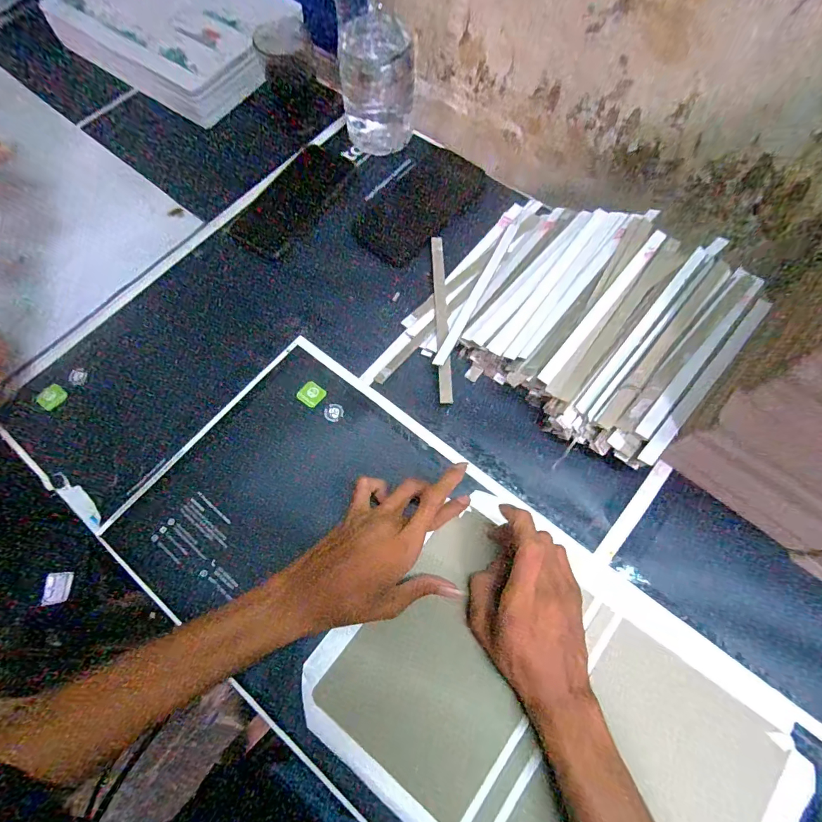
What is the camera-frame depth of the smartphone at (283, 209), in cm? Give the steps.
Edge pixels: (342, 155), (247, 251)
Physical size parallel to the image plane ≈ 16.6 cm
Apparent size = √((342 − 247)² + (251 − 155)²) = 135 px
Focal length ≈ 420 px
Depth = focal length × physical size / apparent size = 420 × 16.6 / 135 = 51.6 cm
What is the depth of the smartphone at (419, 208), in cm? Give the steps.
Edge pixels: (367, 251), (467, 161)
Physical size parallel to the image plane ≈ 16.8 cm
Apparent size = √((467 − 367)² + (251 − 161)²) = 135 px
Depth = focal length × physical size / apparent size = 420 × 16.8 / 135 = 52.3 cm
